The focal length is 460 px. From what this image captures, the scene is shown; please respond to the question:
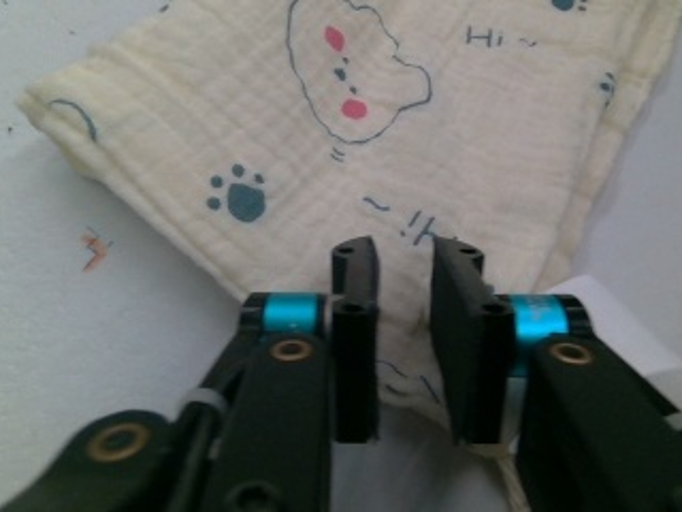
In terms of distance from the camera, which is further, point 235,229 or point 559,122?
point 559,122

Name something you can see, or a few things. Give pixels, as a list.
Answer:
- white tag [634,329]

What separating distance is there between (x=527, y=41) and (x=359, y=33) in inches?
2.53

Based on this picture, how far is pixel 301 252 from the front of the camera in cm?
10.4

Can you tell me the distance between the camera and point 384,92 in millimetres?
147

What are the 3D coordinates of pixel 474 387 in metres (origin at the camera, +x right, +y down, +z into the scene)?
(0.021, 0.021, 0.073)

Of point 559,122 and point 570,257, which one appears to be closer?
point 570,257

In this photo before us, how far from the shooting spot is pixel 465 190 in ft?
0.403

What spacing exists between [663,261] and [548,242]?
44 mm

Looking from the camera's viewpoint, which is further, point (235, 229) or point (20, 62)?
point (20, 62)

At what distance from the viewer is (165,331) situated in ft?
0.363

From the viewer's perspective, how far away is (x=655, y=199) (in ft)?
0.453

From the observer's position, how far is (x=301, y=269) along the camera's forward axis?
0.335 feet

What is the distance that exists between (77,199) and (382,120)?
0.089 meters

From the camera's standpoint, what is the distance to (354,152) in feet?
0.421

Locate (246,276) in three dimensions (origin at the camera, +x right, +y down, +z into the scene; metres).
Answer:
(-0.020, 0.004, 0.099)

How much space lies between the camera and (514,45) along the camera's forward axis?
168 millimetres

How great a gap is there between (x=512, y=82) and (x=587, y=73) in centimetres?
3.1
